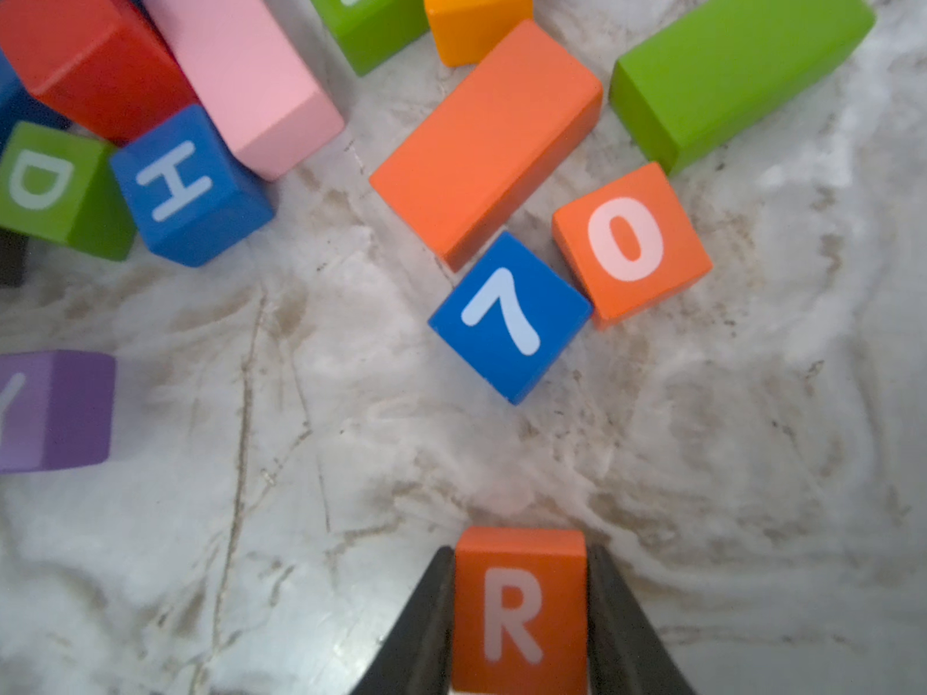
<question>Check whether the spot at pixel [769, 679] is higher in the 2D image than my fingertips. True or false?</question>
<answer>False.</answer>
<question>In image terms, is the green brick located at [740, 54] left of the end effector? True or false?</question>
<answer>False.</answer>
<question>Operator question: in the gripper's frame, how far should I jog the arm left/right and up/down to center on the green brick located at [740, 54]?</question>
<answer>Right 54 millimetres, up 105 millimetres.</answer>
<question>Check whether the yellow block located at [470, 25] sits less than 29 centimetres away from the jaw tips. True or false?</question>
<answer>True.</answer>
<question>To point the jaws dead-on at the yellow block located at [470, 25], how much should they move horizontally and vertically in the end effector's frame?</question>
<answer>Left 15 millimetres, up 113 millimetres.</answer>
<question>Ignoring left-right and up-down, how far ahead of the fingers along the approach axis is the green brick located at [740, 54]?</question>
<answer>56 millimetres.</answer>
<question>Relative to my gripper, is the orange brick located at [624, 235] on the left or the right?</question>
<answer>Right.</answer>
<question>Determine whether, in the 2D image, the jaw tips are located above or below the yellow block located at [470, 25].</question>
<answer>Below.</answer>
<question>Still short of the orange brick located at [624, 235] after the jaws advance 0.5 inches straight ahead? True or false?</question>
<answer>True.</answer>
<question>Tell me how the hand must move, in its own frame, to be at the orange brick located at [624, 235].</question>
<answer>Right 24 millimetres, up 68 millimetres, forward 32 millimetres.</answer>
